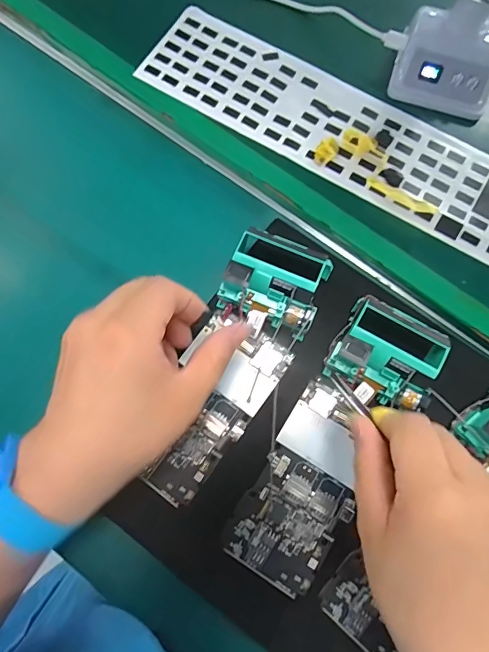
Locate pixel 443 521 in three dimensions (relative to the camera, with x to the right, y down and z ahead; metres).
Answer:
(0.083, 0.082, 0.177)

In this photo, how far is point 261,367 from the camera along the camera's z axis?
30.2cm

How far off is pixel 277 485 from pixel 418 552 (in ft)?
0.379

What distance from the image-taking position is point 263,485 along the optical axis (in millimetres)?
285

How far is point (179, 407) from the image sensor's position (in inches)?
8.56

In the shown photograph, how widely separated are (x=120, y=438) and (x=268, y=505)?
126 mm

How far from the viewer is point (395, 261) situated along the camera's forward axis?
0.324m

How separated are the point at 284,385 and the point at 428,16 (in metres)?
0.312

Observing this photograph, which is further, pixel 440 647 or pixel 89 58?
pixel 89 58

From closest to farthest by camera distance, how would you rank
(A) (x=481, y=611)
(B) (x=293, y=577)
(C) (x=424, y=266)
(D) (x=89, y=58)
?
1. (A) (x=481, y=611)
2. (B) (x=293, y=577)
3. (C) (x=424, y=266)
4. (D) (x=89, y=58)

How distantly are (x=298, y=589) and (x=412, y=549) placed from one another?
0.391ft

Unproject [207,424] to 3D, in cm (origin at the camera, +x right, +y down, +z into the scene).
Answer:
(-2.6, 6.8, 29.4)

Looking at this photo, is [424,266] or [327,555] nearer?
[327,555]

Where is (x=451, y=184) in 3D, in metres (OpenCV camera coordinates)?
(0.165, -0.113, 0.336)

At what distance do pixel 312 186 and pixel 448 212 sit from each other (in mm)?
108

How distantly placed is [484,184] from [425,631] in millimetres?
311

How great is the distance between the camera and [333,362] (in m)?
0.291

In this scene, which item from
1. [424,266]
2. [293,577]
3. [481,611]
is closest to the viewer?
[481,611]

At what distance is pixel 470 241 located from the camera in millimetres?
325

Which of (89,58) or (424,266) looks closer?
(424,266)

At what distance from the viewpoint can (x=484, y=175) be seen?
0.339 metres

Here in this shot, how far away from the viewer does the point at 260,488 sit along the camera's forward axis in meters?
0.285

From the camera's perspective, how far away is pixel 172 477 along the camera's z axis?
28.7 centimetres
